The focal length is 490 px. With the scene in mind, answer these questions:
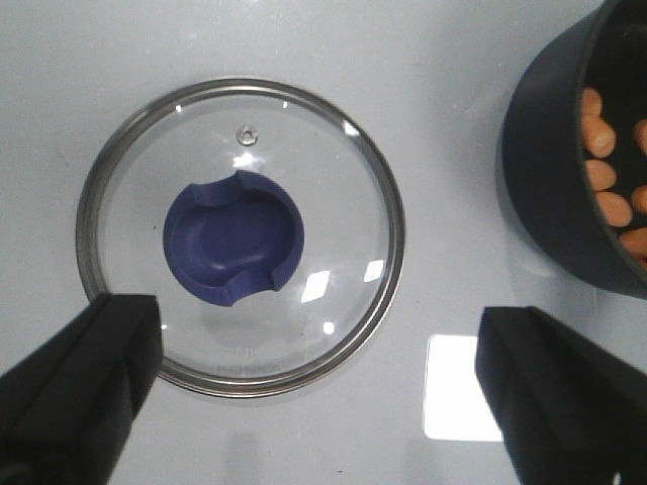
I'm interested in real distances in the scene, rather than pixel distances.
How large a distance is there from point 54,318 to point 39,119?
106mm

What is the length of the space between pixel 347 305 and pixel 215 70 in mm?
149

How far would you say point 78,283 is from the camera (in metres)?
0.27

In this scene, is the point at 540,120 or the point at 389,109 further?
the point at 389,109

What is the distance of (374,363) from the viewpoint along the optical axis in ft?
0.91

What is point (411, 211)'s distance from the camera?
279mm

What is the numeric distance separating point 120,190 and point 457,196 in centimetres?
18.6

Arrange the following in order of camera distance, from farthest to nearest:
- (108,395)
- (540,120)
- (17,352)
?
(17,352)
(540,120)
(108,395)

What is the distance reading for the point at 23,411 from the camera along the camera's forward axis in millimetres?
69

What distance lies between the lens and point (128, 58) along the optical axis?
0.889ft

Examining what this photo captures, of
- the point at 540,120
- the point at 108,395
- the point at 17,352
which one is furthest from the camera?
the point at 17,352

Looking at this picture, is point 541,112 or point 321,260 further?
point 321,260

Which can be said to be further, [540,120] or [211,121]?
[211,121]

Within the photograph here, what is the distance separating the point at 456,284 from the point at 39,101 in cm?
24.8

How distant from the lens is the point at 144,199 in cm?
26.9

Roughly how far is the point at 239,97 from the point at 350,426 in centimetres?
19.2

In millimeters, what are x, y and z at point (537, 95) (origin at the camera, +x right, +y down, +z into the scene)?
(101, -59, 238)

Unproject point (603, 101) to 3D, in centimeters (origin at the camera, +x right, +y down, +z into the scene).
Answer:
(15.8, -6.7, 28.5)

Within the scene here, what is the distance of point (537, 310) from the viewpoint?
0.325 feet

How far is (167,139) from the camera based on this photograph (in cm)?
27.1

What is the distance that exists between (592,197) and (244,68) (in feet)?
0.61

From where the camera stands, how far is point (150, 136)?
0.27 meters

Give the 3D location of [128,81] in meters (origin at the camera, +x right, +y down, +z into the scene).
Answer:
(-0.106, -0.075, 0.271)
